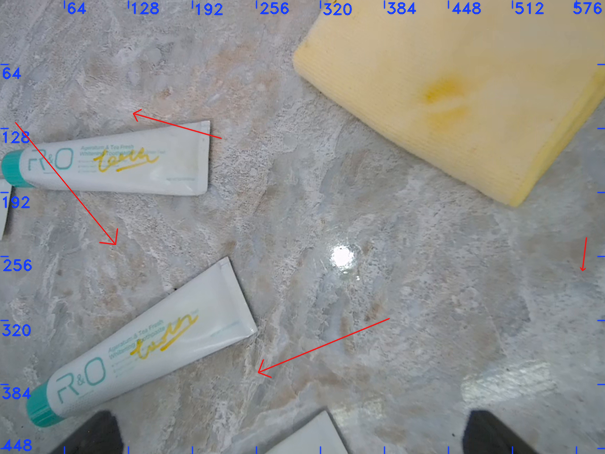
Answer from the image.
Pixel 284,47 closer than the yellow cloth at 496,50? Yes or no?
no
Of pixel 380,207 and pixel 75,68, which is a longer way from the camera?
pixel 75,68
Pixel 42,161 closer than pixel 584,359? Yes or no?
no
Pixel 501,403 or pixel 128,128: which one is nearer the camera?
pixel 501,403
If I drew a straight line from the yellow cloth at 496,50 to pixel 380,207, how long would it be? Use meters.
0.100
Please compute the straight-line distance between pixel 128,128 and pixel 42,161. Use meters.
0.063
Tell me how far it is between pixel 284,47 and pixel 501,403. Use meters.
0.247
